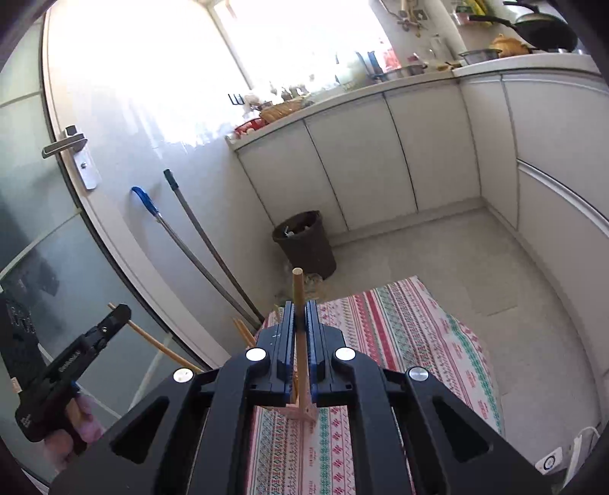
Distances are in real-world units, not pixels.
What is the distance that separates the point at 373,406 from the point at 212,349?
2.087ft

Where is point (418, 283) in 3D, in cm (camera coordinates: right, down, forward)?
(30.7, 8.1, 55.2)

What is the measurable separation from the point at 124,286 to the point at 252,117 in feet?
3.677

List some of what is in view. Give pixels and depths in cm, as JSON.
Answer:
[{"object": "dull brown plastic bin", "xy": [306, 244], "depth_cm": 104.4}, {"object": "woven patterned cloth", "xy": [400, 331], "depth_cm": 45.1}]

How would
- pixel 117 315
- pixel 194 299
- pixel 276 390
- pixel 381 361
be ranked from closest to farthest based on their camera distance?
pixel 276 390 → pixel 117 315 → pixel 381 361 → pixel 194 299

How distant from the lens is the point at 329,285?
1116mm

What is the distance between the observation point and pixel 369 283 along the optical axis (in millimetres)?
1011

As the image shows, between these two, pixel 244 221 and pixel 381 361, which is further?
pixel 244 221

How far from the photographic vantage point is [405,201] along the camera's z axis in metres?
1.111

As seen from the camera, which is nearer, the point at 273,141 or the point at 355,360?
the point at 355,360

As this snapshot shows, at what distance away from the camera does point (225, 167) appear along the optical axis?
1.037 meters

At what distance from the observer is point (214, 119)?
3.328 ft

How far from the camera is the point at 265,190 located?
123.2 centimetres

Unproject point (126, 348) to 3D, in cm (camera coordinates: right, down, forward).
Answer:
(-37.0, 20.5, 36.5)

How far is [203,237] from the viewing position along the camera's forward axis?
2.298 feet

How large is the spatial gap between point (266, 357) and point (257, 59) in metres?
1.975

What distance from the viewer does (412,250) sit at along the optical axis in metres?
1.056

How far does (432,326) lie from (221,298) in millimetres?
696
